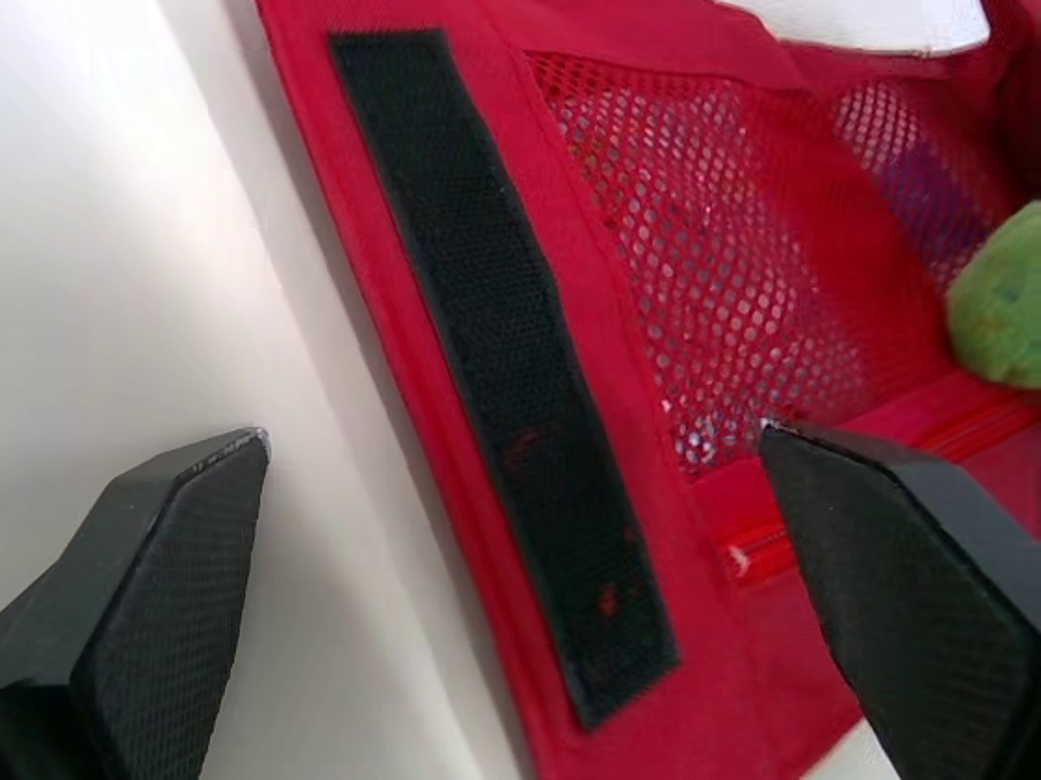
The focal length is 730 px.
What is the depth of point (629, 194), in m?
0.141
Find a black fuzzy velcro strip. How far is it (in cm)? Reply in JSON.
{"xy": [504, 377], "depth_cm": 11.0}
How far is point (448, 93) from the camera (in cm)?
12.3
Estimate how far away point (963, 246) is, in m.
0.208
